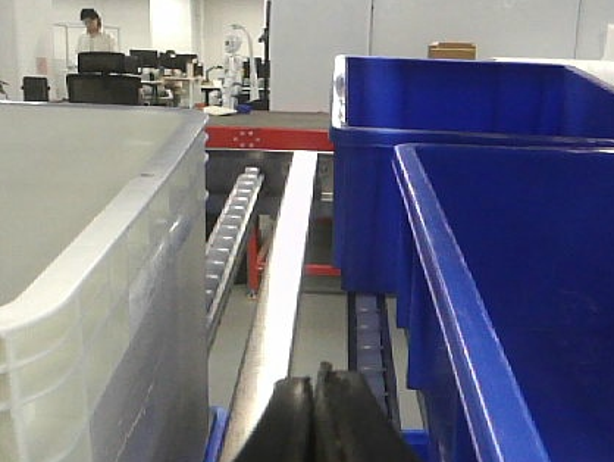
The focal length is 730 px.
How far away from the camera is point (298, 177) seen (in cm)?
103.2

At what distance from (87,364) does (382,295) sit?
20.24 inches

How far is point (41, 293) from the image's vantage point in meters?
0.211

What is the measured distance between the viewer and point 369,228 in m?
0.703

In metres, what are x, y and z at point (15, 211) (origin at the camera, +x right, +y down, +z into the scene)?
(-0.182, -0.013, 0.463)

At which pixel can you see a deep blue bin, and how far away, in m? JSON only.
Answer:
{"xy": [582, 346], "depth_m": 0.637}

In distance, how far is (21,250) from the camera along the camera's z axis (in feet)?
1.549

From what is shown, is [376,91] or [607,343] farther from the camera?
[376,91]

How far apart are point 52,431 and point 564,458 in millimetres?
371

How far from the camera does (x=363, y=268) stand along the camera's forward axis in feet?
2.360

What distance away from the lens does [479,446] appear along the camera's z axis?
0.233 metres

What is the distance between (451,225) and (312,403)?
1.731 feet

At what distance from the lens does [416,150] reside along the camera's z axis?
0.604m

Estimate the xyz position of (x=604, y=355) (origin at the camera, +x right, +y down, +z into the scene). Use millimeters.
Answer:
(253, 106, 624)

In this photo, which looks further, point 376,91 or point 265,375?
point 376,91

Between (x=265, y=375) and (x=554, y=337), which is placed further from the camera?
(x=554, y=337)

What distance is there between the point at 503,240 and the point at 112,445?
43.6 cm

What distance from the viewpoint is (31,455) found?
0.694 feet
